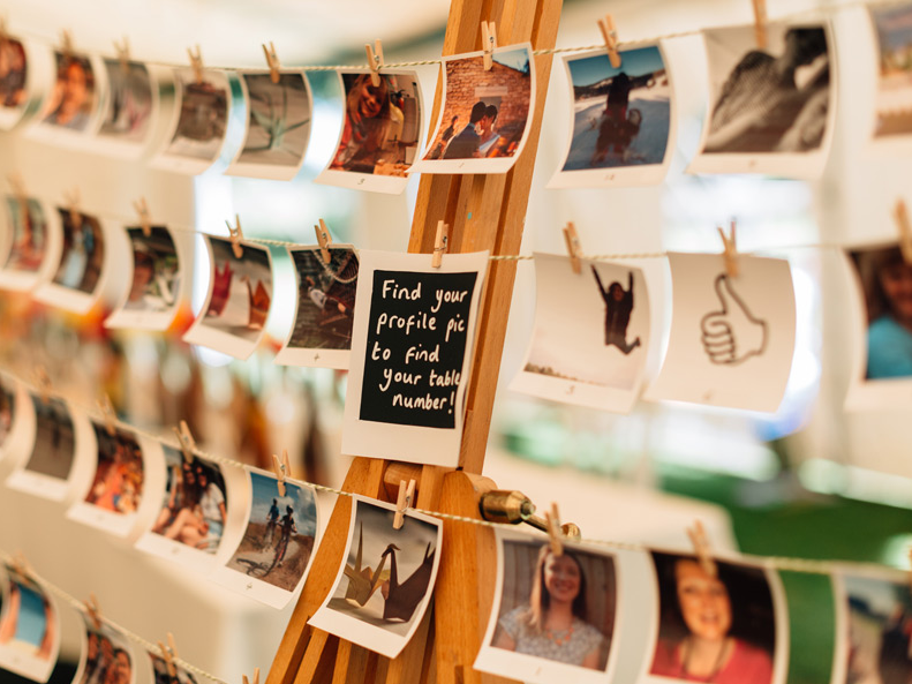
Query: how far away is the hanging photograph at x=412, y=356 from the camera in this shot
Options: 91.1 cm | 145.1 cm
Result: 91.1 cm
Query: In three-dimensional space, how far apart are the hanging photograph at x=412, y=356 and the black and white photograph at x=383, y=578?
Options: 31.0 cm | 15.3 cm | 7.5 cm | 3.7 cm
Result: 15.3 cm
Query: What distance is the black and white photograph at x=383, y=578 from the camera at?
Options: 392.1 cm | 90.6 cm | 188.4 cm
Result: 90.6 cm
Query: Along whichever side is longest, how long is the black and white photograph at x=383, y=578?
Options: 9.7 cm | 3.6 cm | 15.9 cm | 5.9 cm
Result: 9.7 cm
Query: The hanging photograph at x=412, y=356 width?
Options: 4.3 cm | 1.2 cm | 2.3 cm | 8.0 cm
Result: 8.0 cm
Query: How long would the hanging photograph at x=412, y=356 be if I held it up to a ruler?
Options: 20.8 cm | 14.1 cm
Result: 14.1 cm
